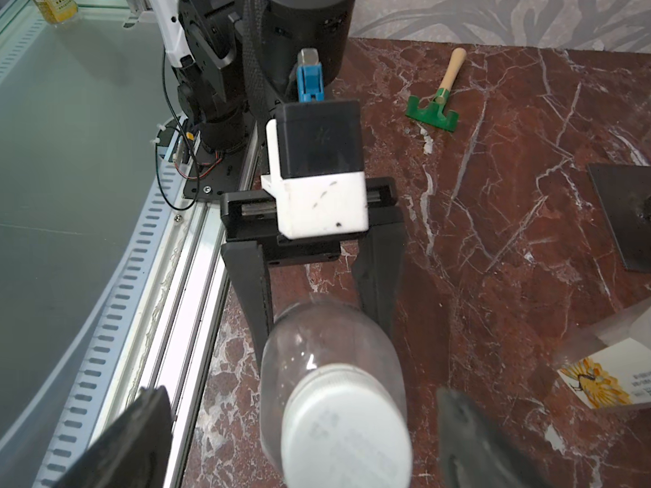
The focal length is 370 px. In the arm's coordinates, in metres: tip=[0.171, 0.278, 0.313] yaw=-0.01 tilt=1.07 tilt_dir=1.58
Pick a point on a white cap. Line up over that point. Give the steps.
White cap: pixel (347, 443)
Where the gripper would land: (304, 414)
Error right in the image ≈ 0.013 m
Error up in the image ≈ -0.007 m
Image right, in the arm's axes = (cos(yaw), sin(yaw)) = (cos(-0.01), sin(-0.01)) = (1.000, -0.010)
Image up, in the arm's axes = (-sin(yaw), cos(yaw)) = (0.010, 1.000)
Move = error right * image right + error up * image up = 0.013 * (1.000, -0.010) + (-0.007) * (0.010, 1.000) = (0.013, -0.007) m
Target = tip + move = (0.171, 0.278) + (0.013, -0.007) = (0.184, 0.271) m
Distance to move = sqrt(0.013^2 + (-0.007)^2) = 0.015 m
Already lined up (within 0.02 m)? 0.015 < 0.02, so yes
